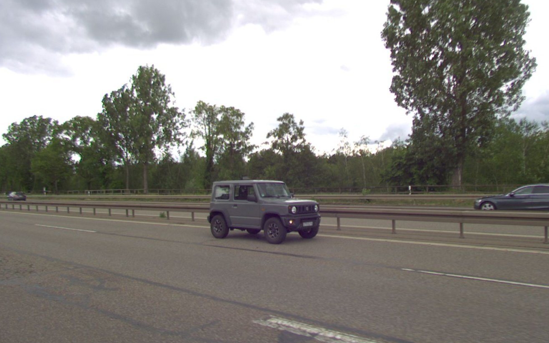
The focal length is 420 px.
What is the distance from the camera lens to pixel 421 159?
108 feet

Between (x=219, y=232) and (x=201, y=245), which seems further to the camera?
(x=219, y=232)

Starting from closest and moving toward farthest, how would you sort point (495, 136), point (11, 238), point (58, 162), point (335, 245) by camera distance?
point (335, 245) → point (11, 238) → point (495, 136) → point (58, 162)

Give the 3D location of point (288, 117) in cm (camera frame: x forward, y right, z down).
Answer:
(4835, 170, -607)

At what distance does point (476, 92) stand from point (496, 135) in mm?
3986

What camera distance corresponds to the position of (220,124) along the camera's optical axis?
5226cm

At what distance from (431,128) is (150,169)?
184 feet

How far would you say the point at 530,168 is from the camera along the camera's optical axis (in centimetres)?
3466

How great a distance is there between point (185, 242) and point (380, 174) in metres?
28.2

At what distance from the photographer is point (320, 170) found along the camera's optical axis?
47.6 meters

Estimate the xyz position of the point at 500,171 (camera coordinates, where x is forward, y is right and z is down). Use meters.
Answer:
(36.19, 20.03, 0.03)

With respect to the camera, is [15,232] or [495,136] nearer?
[15,232]

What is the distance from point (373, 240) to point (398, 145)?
112 feet

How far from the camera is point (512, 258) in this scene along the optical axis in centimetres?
784

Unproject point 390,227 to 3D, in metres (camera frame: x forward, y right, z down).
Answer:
(14.50, 4.09, 1.91)

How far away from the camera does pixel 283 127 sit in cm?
4714

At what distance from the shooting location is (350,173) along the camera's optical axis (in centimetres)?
4558

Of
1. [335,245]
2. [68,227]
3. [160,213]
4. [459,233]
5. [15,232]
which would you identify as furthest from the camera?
[160,213]

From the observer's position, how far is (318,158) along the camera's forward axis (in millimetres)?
46830

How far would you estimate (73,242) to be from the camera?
11906mm

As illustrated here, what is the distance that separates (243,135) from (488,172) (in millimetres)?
29235

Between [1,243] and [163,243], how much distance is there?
16.1ft
